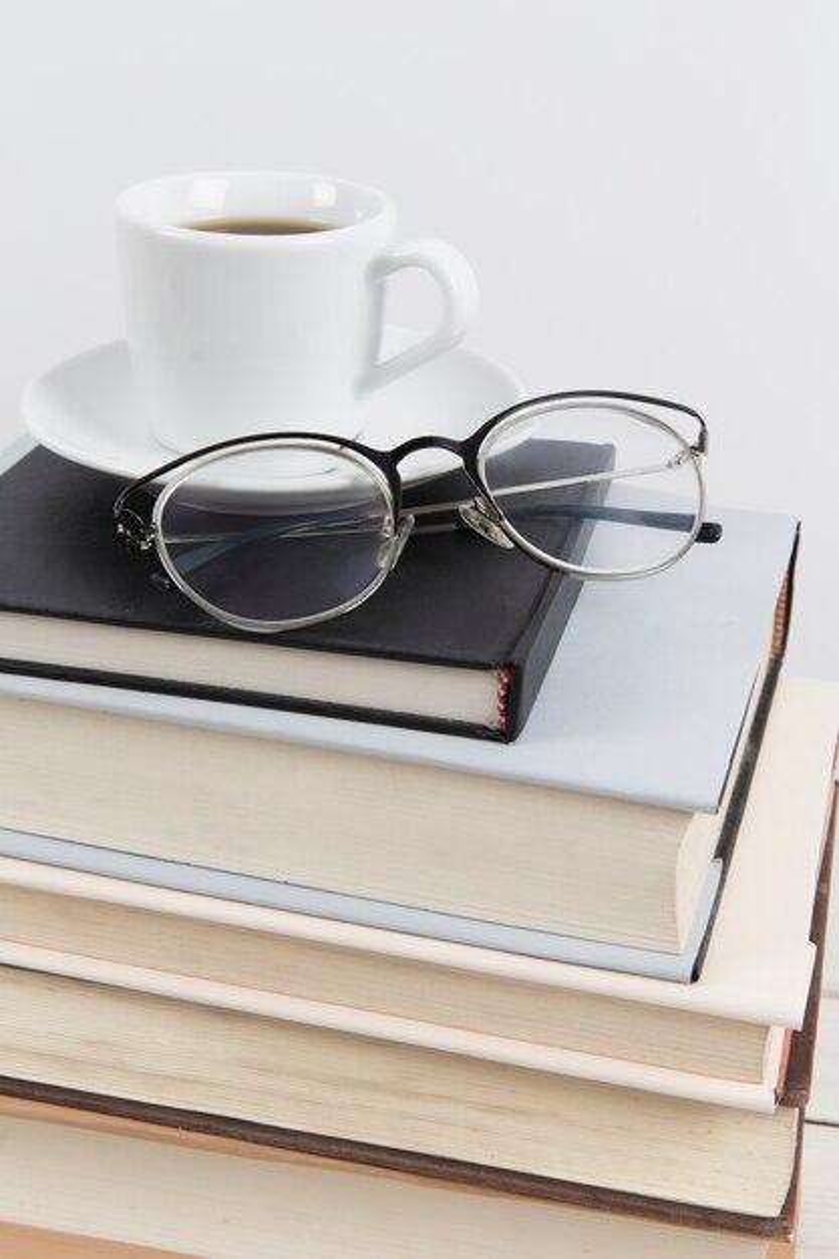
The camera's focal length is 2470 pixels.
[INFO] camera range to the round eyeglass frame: 0.59m
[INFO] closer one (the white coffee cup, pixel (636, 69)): the white coffee cup
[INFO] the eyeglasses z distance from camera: 0.60m
